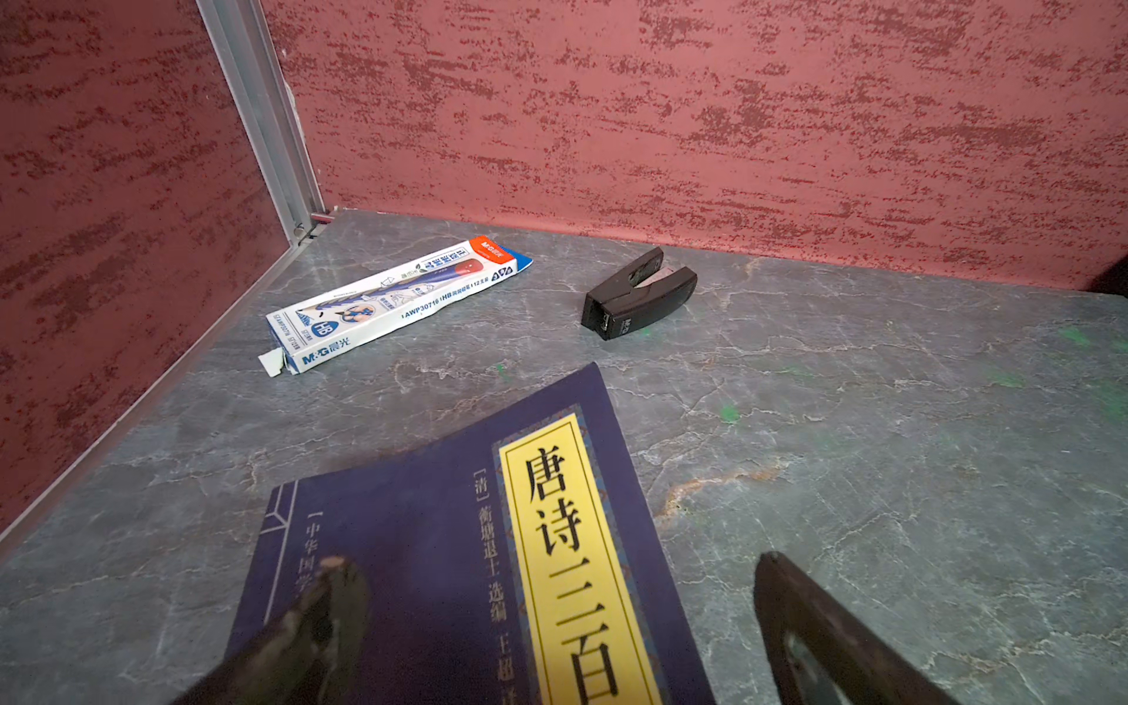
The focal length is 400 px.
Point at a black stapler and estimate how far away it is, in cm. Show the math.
Pixel: (638, 292)
Endpoints: (619, 269), (654, 322)
Span in the image = √((654 - 619)² + (322 - 269)²) = 64 px
Actual span ≈ 4.8 cm
Depth = focal length × actual span / span in the image = 400 × 4.8 / 64 = 30.0 cm
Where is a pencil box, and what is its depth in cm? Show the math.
Pixel: (392, 298)
Endpoints: (279, 345), (515, 253)
Span in the image = √((515 - 279)² + (345 - 253)²) = 253 px
Actual span ≈ 18.6 cm
Depth = focal length × actual span / span in the image = 400 × 18.6 / 253 = 29.4 cm
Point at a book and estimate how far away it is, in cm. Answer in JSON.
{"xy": [427, 550], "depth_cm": 12.8}
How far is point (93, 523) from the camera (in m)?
0.187
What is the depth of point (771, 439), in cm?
25.5
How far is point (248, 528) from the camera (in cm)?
19.1
